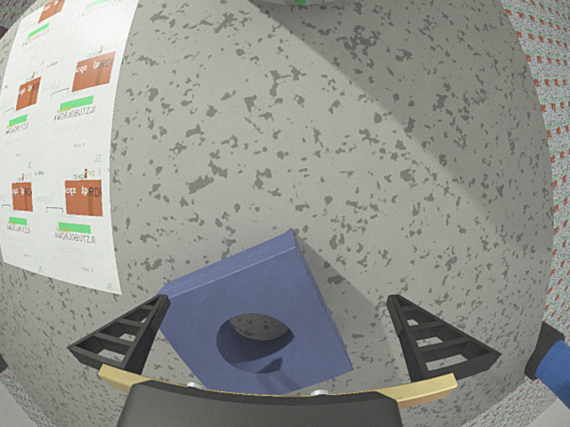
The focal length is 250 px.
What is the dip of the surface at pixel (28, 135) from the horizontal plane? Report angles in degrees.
0
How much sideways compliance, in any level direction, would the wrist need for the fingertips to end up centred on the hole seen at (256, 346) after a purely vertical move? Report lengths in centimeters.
4.7
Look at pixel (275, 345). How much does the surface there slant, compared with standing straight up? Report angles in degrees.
0
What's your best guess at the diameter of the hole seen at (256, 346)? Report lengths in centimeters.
4.9
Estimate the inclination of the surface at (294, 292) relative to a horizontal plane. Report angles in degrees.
0
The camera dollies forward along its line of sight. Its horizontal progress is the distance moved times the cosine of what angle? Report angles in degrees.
80
